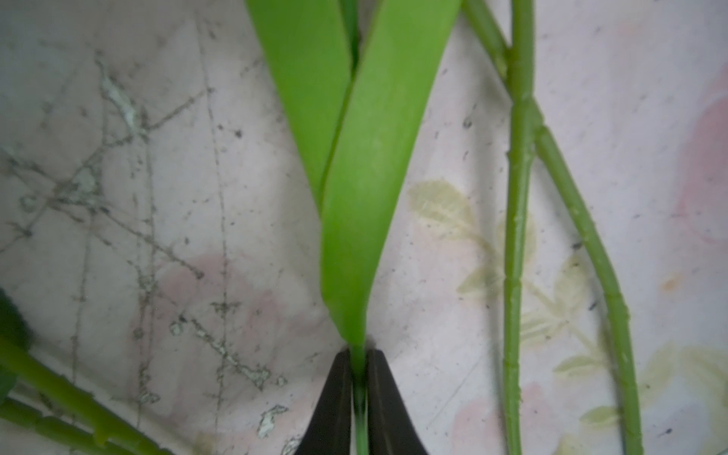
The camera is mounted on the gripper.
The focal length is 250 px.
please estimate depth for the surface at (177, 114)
I'd say 2.7 inches.
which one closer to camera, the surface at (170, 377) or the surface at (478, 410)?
It's the surface at (170, 377).
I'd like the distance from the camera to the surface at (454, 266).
The depth is 3.5 inches.
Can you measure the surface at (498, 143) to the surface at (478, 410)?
About 4.2 inches.
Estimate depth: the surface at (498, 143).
It's 3.1 inches away.
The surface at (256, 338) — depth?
Looks like 3.6 inches.
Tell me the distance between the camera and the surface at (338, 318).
3.1 inches or so.
